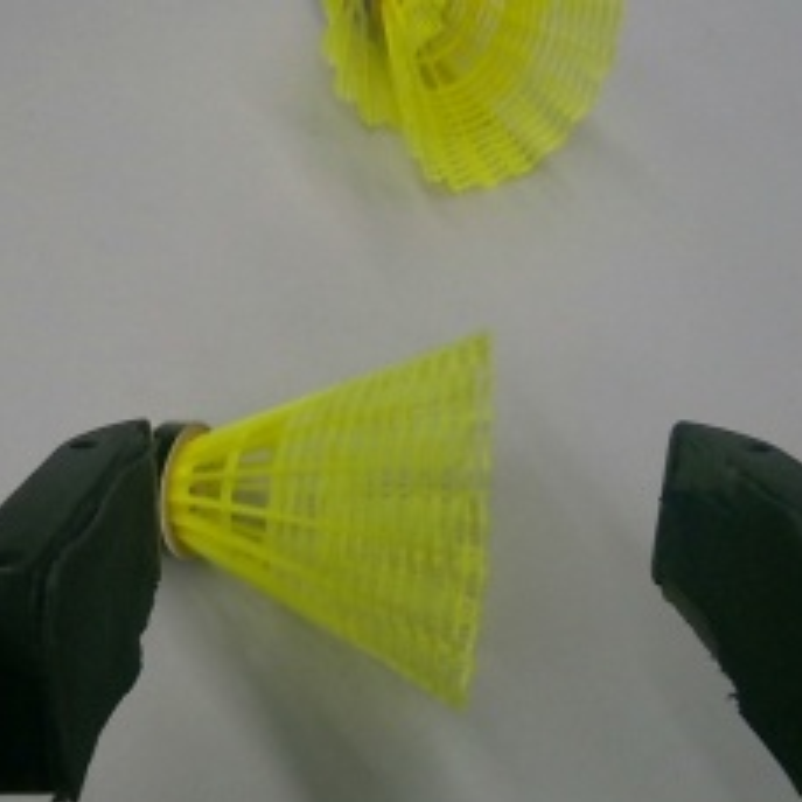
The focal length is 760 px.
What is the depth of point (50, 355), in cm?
18.0
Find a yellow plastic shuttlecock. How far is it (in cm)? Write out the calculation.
Position in the image: (464, 71)
Edge pixels: (337, 94), (597, 94)
Size in pixels = 597 - 337 = 260 px
True size ≈ 7.4 cm
Depth = focal length · true size / size in pixels = 760 · 7.4 / 260 = 21.6 cm
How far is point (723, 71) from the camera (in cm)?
25.3
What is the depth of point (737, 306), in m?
0.204
